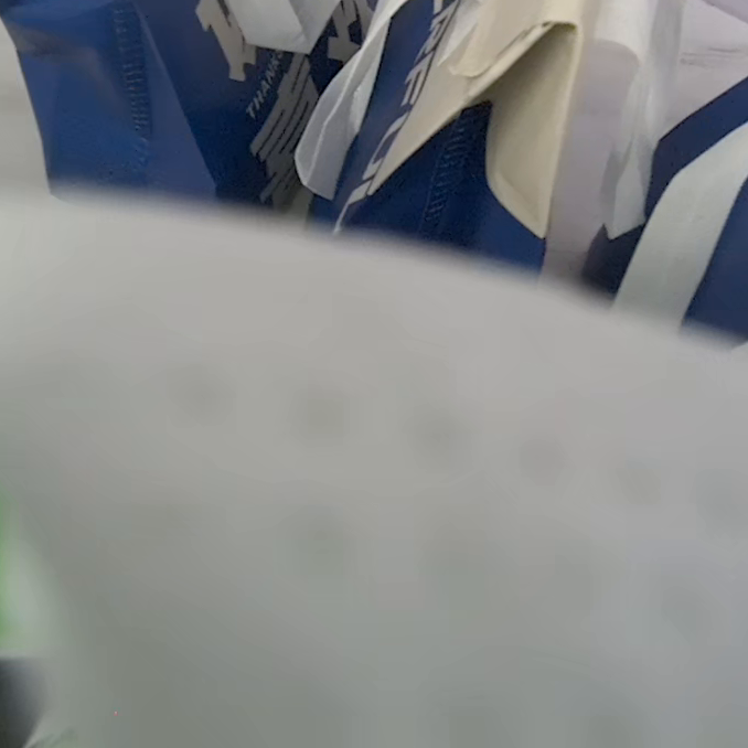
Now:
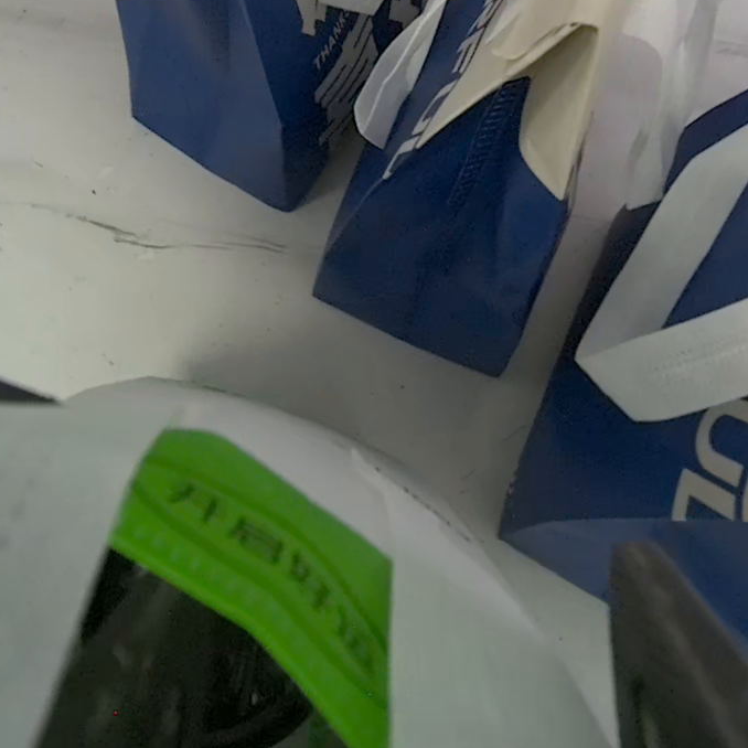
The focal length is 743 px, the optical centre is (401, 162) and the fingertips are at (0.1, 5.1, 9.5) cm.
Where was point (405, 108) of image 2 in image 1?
[352, 151]
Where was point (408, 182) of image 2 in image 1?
[367, 232]
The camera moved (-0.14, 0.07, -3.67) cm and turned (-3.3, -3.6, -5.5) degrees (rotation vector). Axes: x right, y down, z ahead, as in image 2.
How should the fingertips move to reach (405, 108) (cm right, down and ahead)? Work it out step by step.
In image 1: (352, 151)
Lens distortion: small
Corrected for the turn = (352, 151) rotated by (3.3, 3.6, 5.5) degrees = (402, 106)
Shift in x = 402 - 405 = -3 px, too small to triangulate
Estimated depth ~ 31.5 cm
Right of the camera ~ 0.2 cm
Down from the camera ~ -2.1 cm
Offset = (right, down, depth) - fingertips = (0.2, -2.1, 31.5) - (0.1, 5.1, 9.5) = (0.1, -7.2, 22.0) cm
Would closing now pinch that exact spot? no
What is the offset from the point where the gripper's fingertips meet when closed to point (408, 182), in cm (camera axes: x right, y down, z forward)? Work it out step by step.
In image 1: (367, 232)
Lens distortion: small
Corrected for the turn = (367, 232) rotated by (3.3, 3.6, 5.5) degrees = (409, 188)
Shift in y = 188 - 182 = 6 px, too small to triangulate
Estimated depth ~ 27.1 cm
Right of the camera = (x - centre x) * depth / focal length = (408 - 401) * 27.1 / 743 = 0.3 cm
Down from the camera = (y - centre y) * depth / focal length = (182 - 162) * 27.1 / 743 = 0.7 cm
Offset = (right, down, depth) - fingertips = (0.3, 0.7, 27.1) - (0.1, 5.1, 9.5) = (0.2, -4.4, 17.6) cm
Would closing now pinch that exact spot? no
